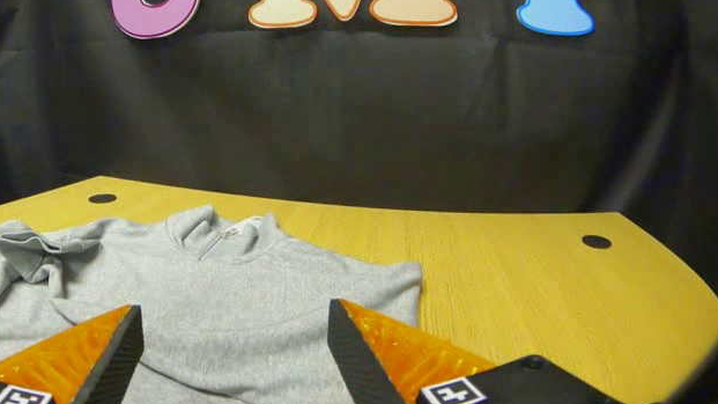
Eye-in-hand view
Checking: how far is the grey garment at pixel (235,320) from my camera right now (centimeters)? 31.1
Distance of the spot at pixel (59,79) relative to the grey garment at pixel (235,320) (centimeters)? 83.5
Report the depth value at the spot at pixel (254,125). Give it in centimeters. 65.9
